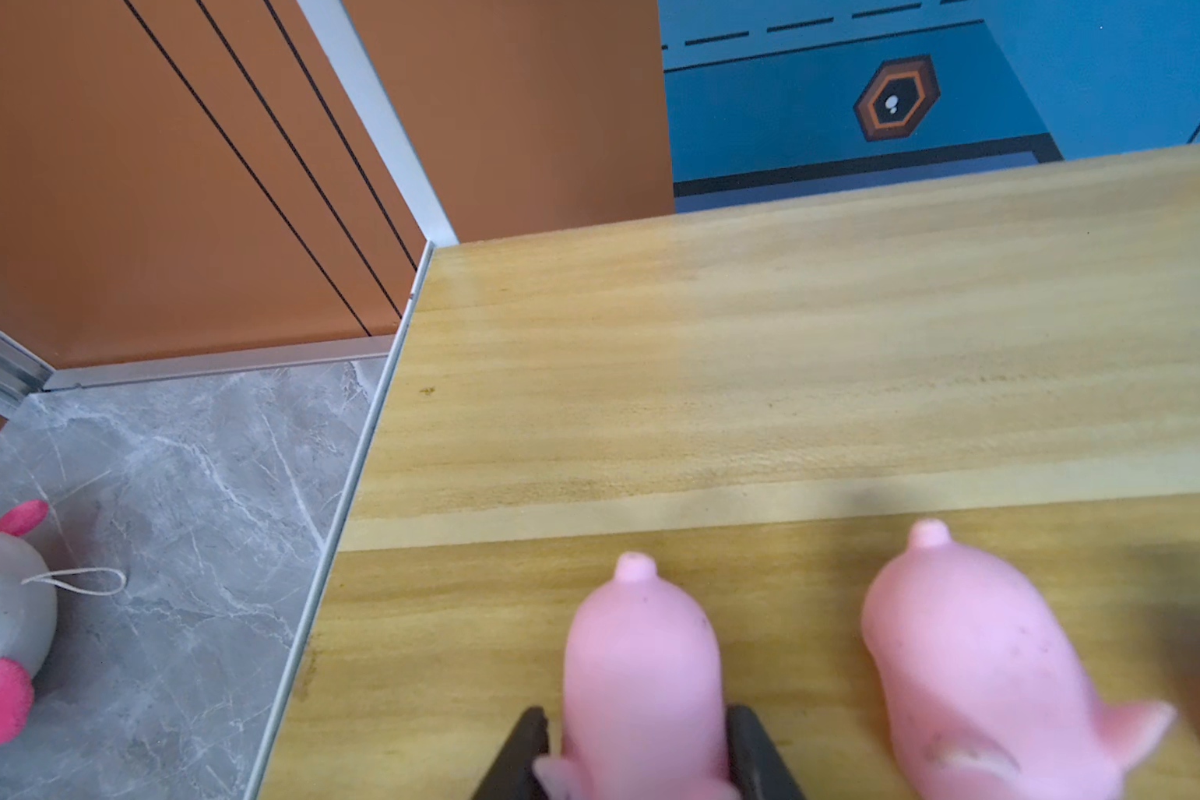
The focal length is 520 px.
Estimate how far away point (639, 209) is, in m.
0.365
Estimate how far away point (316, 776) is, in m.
0.109
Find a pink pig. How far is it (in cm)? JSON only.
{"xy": [639, 652], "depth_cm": 8.5}
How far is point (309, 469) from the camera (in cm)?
36.3
